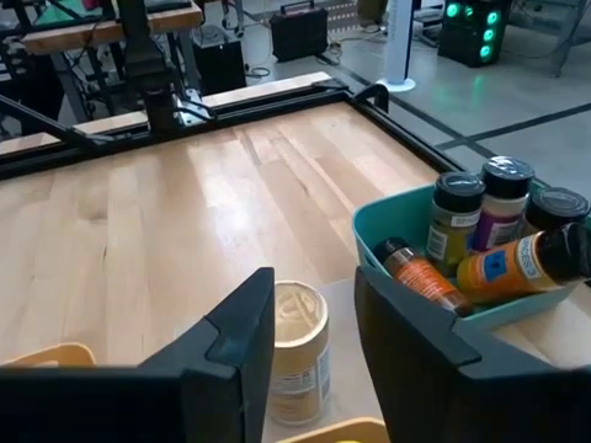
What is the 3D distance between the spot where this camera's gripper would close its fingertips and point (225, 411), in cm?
5.7

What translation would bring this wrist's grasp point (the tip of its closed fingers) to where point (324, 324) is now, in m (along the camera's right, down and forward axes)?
(0.015, 0.050, 0.160)

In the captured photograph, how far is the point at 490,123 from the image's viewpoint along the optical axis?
2772mm

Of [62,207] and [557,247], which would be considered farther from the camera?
[62,207]

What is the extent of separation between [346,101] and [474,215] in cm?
59.3

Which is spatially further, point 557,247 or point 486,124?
point 486,124

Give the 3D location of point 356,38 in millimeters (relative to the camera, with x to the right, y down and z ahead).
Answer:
(699, -2114, 4683)

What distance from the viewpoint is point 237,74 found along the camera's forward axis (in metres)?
3.426

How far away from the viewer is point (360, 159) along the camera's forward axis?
27.45 inches

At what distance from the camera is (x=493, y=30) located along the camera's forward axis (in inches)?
149.69

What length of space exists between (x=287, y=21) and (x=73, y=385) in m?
4.595

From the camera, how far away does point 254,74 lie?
3924mm

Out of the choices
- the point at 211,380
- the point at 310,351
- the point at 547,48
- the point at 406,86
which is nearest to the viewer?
the point at 211,380

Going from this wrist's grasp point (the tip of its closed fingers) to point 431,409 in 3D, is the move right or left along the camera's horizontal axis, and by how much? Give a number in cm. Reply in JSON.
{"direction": "right", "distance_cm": 1.8}

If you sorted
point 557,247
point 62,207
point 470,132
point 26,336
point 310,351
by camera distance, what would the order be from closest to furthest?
point 310,351, point 557,247, point 26,336, point 62,207, point 470,132

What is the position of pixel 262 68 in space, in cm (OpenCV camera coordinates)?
(-33.5, -155.4, 406.3)

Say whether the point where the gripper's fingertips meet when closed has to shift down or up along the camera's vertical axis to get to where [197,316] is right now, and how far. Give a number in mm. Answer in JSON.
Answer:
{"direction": "down", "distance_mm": 86}

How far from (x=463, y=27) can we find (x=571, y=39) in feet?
2.982

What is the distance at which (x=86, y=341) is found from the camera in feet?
1.382

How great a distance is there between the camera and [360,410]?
33.4cm

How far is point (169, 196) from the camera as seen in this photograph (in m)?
0.652

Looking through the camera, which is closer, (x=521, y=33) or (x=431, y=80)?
(x=431, y=80)

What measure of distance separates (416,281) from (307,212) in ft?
0.755

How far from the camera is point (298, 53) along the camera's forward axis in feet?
14.237

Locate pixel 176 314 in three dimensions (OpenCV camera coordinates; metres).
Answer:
(-0.133, 0.103, 0.442)

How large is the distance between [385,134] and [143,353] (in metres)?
0.570

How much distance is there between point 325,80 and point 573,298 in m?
0.772
